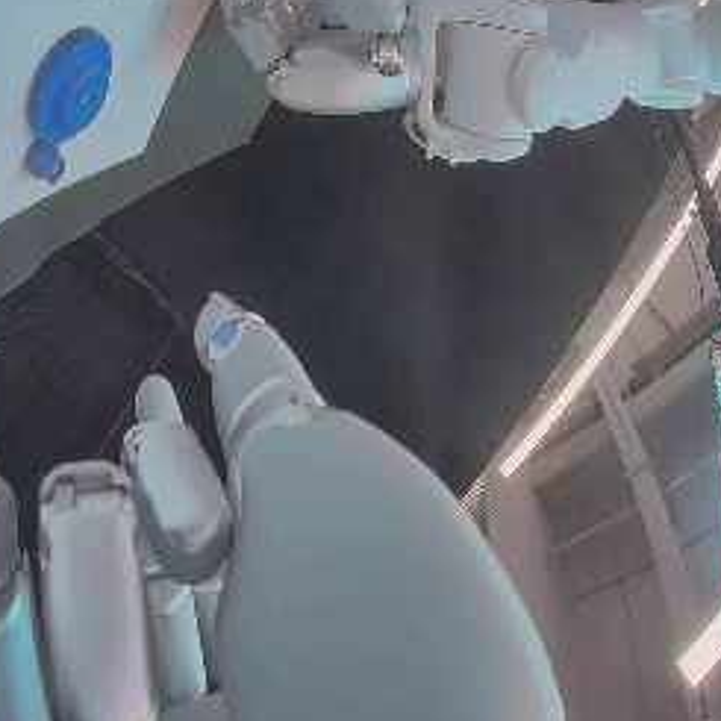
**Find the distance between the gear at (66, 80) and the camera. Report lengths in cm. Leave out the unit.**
17.0

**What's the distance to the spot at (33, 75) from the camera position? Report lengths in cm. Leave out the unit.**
15.5

